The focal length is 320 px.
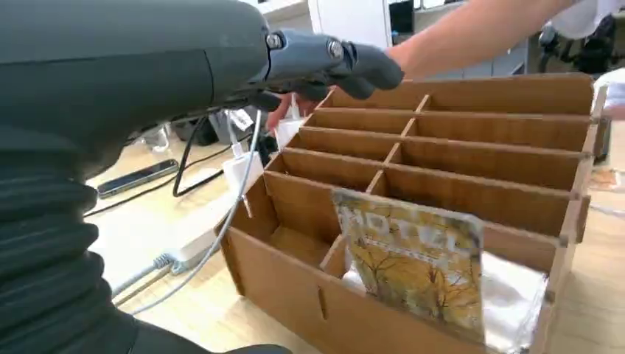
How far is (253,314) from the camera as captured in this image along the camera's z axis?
0.238 meters

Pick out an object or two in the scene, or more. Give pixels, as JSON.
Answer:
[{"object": "cardboard organizer", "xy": [471, 158]}, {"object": "card", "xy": [413, 257]}]

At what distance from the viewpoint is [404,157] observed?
0.217 meters
